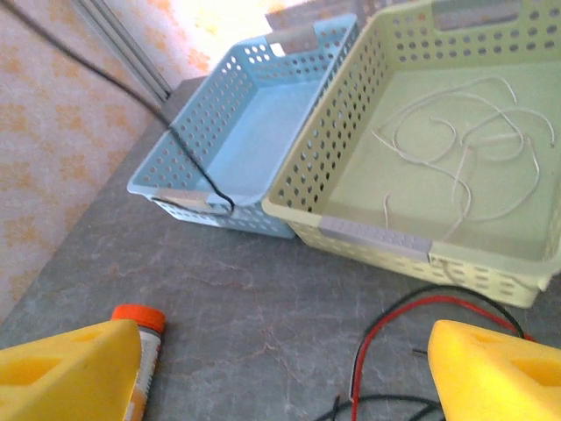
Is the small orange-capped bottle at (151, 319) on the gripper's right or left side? left
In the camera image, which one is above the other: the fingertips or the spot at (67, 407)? the fingertips
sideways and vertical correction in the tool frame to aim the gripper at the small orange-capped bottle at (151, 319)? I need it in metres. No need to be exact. left 0.13, then down 0.17
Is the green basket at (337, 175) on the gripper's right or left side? right
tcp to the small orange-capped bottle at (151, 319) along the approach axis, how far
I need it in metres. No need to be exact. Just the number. 0.19
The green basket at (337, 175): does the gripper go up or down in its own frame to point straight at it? down
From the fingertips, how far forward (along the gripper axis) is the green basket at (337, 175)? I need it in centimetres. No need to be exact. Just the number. 28
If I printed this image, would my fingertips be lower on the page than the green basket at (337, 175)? yes
